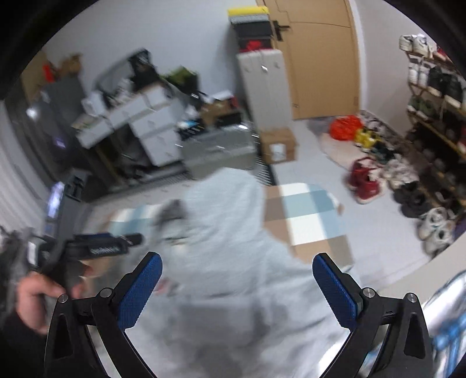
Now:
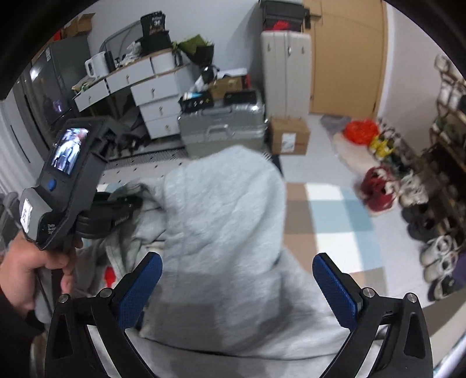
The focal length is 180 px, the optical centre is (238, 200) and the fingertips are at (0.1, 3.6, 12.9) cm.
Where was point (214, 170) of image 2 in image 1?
[208, 189]
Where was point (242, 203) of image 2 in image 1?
[232, 208]
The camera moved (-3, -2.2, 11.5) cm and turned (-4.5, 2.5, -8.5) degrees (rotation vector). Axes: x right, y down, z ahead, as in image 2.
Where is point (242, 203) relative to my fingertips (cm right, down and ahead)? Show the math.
In image 1: (232, 208)
Lens distortion: small
Corrected for the turn = (232, 208) rotated by (4.5, -2.5, 8.5) degrees = (224, 192)
Shift in x = 224 - 242 = -18 px
Pixels from centre = 224 - 238 = -14 px
Depth = (focal length × move right - pixels from centre × move ahead) / shift = (180 × (-3) - (-14) × 11.5) / (-18) = (-540 - (-161)) / (-18) = -379 / (-18) = 21.1 cm
Right of the camera = (x - centre x) × depth / focal length = (242 - 238) × 21.1 / 180 = 0.5 cm
Down from the camera = (y - centre y) × depth / focal length = (203 - 200) × 21.1 / 180 = 0.4 cm
Offset = (right, down, depth) - fingertips = (0.5, 0.4, 21.1) - (0.1, 3.6, 12.9) = (0.4, -3.2, 8.2) cm
Between the fingers? no
